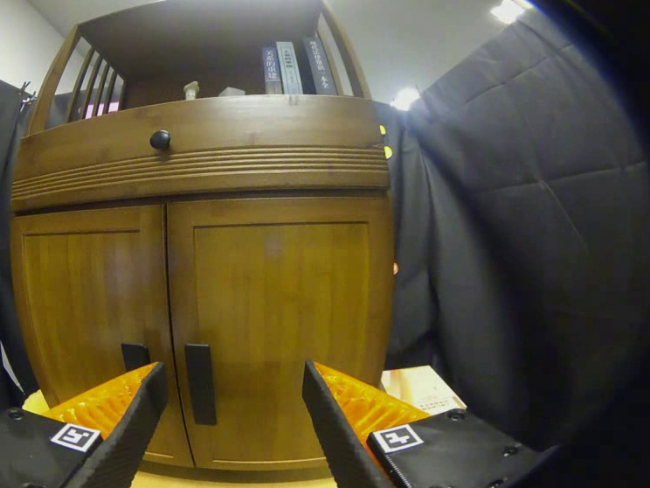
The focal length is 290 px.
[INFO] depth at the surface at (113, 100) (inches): 20
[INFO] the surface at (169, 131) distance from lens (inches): 11
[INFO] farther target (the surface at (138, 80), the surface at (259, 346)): surface at (138, 80)
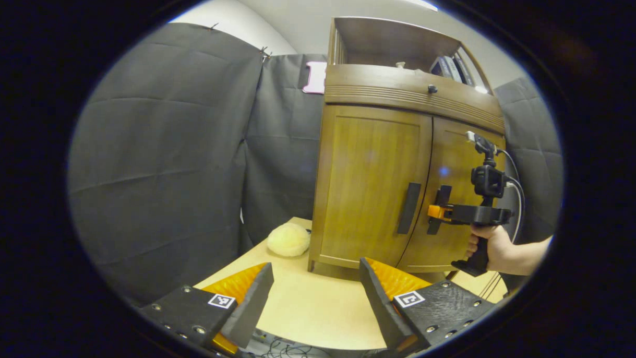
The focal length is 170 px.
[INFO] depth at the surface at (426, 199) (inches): 16
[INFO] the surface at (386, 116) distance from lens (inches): 16
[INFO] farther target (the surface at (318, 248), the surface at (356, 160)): surface at (318, 248)
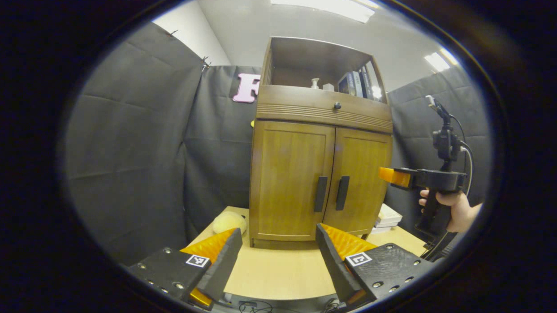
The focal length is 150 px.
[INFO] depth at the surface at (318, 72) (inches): 32
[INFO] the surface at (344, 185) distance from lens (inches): 18
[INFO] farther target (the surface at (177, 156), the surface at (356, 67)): surface at (177, 156)
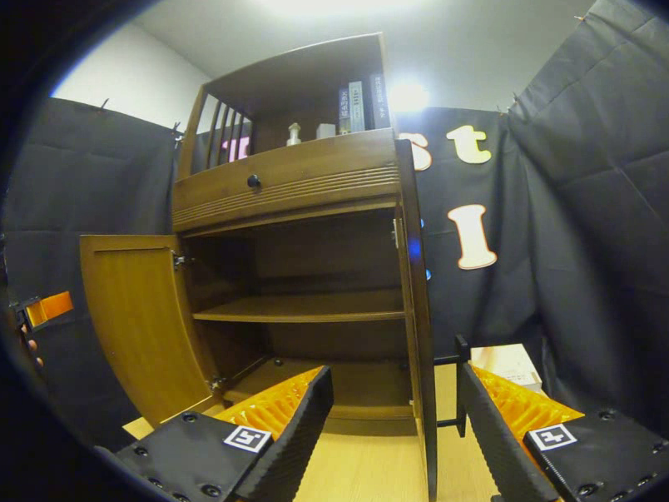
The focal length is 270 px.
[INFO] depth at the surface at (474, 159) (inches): 39
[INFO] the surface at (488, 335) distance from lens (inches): 34
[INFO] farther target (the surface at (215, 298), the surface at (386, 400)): surface at (215, 298)
